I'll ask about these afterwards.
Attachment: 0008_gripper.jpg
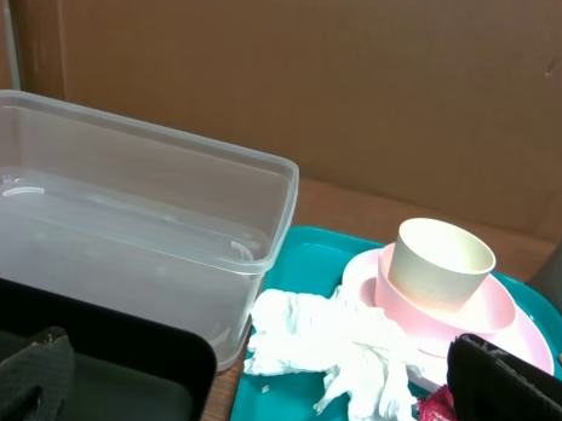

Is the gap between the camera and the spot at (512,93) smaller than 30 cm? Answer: no
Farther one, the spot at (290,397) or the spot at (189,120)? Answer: the spot at (189,120)
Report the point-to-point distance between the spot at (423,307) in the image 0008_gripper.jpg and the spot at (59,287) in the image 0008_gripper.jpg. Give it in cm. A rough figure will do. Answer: around 29 cm
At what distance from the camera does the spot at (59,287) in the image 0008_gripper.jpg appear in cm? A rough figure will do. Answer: around 30 cm
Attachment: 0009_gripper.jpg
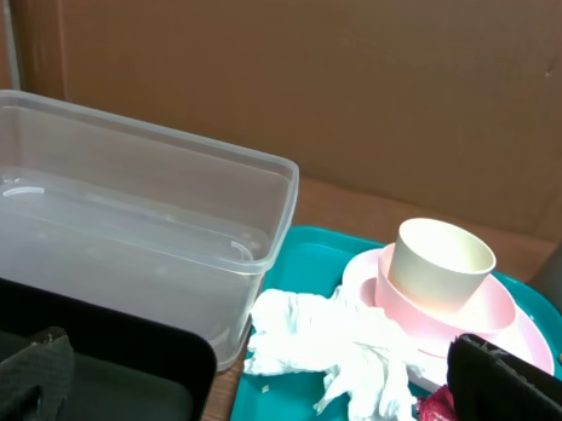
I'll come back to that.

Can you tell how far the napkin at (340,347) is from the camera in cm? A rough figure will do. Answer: around 27 cm
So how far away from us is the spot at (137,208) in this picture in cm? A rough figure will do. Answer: around 43 cm
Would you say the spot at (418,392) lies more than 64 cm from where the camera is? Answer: no
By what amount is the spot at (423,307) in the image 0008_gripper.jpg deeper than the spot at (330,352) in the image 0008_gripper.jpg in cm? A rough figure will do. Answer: around 5 cm
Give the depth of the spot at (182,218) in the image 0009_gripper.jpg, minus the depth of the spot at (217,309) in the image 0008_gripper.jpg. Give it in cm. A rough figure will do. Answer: 16 cm
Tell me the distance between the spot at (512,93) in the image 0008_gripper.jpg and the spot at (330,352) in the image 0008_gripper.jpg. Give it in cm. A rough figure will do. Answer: around 45 cm
